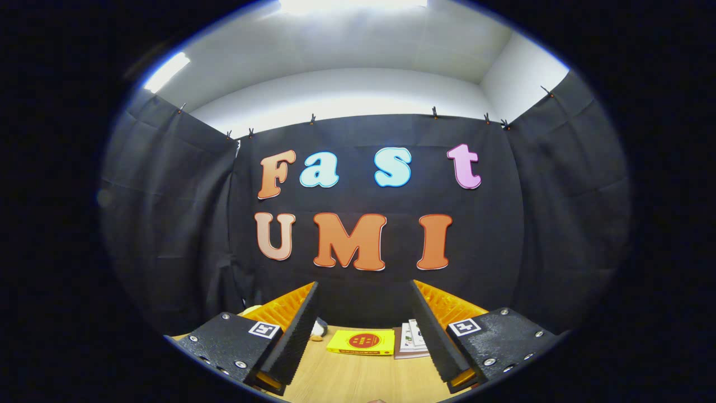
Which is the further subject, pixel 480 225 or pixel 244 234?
pixel 244 234

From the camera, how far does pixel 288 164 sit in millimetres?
1060

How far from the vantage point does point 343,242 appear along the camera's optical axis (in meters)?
0.869

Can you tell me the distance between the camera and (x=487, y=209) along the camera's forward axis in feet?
2.644

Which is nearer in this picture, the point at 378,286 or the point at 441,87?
the point at 378,286

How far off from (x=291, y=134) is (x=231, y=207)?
0.724 m

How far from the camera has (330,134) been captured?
106.0cm

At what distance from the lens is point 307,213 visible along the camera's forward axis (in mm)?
944

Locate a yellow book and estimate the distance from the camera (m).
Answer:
(361, 342), 0.537 m

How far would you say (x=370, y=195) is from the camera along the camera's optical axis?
35.62 inches

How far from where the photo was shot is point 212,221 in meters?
0.916

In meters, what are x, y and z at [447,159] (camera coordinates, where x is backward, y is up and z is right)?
(-0.898, 0.311, 0.464)

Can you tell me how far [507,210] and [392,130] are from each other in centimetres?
86.0

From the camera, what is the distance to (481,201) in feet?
2.690

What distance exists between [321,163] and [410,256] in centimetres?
74.1

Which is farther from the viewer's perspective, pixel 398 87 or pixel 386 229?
pixel 398 87

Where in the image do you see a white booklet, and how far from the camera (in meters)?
[408,341], 0.513 meters

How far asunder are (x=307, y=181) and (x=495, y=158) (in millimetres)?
1145

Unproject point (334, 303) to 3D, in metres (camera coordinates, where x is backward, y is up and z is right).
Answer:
(-0.812, -0.555, -0.147)
